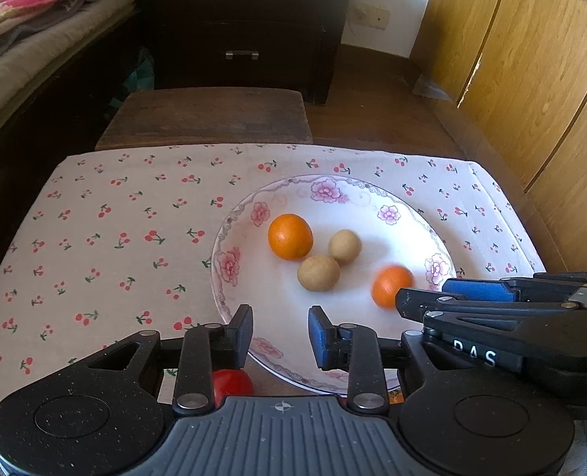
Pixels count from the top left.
Estimate depth: the dark drawer chest seen at (243, 26). I need it in cm. Just the number. 65.4
What's the z-distance of pixel (411, 318) from the camera in cm? Just the number. 16.2
Find a dark wooden stool. Give the pixel, then the depth in cm. (207, 115), 36.0cm
What is the Euclidean distance between pixel (322, 2) and pixel (132, 349) in cm? Just the number. 87.1
Find a red fruit and give the pixel. (231, 385)
